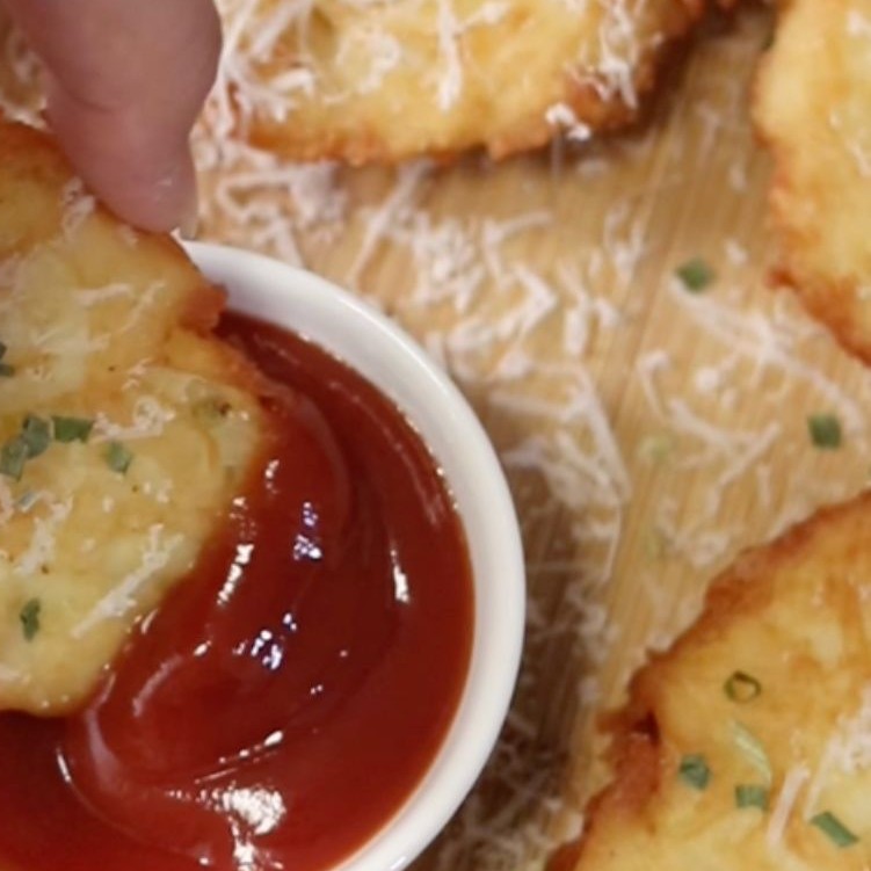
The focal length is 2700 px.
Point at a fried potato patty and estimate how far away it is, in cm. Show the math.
Position in the image: (15, 422)
Edges: (11, 705), (24, 130)
Span in pixels = √((24 - 11)² + (705 - 130)²) = 575 px
Actual span ≈ 6.2 cm
Depth = focal length × actual span / span in pixels = 2700 × 6.2 / 575 = 29.1 cm
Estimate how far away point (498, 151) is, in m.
0.343
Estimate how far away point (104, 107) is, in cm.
27.7
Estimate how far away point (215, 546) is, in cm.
29.6
